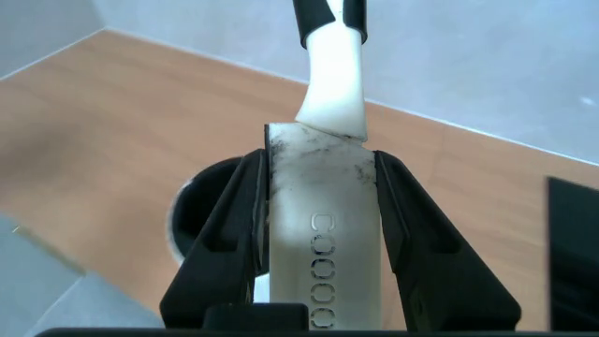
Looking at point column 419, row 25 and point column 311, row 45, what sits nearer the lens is point column 311, row 45.
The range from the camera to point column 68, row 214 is 0.563 meters.
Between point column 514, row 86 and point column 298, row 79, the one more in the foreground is point column 514, row 86.
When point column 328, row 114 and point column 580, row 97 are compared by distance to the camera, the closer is point column 328, row 114.
